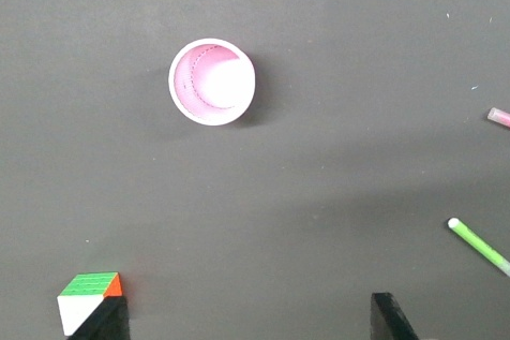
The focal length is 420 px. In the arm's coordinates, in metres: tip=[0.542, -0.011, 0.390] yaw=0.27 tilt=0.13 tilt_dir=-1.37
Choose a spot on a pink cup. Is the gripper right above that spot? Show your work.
Pink cup: pixel (211, 71)
Where the gripper would land: (272, 145)
Error right in the image: about -0.075 m
Error up in the image: about 0.097 m
Image right, in the arm's axes = (cos(yaw), sin(yaw)) = (cos(0.27), sin(0.27)) = (0.964, 0.267)
Image up, in the arm's axes = (-sin(yaw), cos(yaw)) = (-0.267, 0.964)
Move = error right * image right + error up * image up = -0.075 * (0.964, 0.267) + 0.097 * (-0.267, 0.964) = (-0.098, 0.073) m
Goal = tip + move = (0.542, -0.011) + (-0.098, 0.073) = (0.444, 0.062) m
Distance to move = sqrt((-0.098)^2 + 0.073^2) = 0.122 m
Lined up (within 0.02 m)? 0.122 >= 0.02, so no
